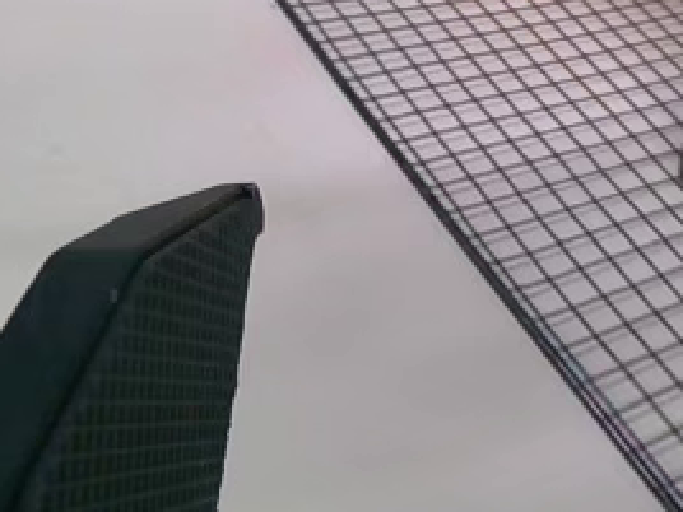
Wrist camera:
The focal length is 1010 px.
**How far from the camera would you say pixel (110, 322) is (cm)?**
Approximately 7.2 cm

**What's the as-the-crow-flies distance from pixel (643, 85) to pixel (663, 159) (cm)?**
Approximately 4.6 cm

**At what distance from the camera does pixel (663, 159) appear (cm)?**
Approximately 36.3 cm

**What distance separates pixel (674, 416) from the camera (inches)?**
Approximately 11.1 in

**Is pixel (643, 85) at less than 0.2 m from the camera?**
No

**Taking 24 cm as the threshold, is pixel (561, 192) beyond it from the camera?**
Yes

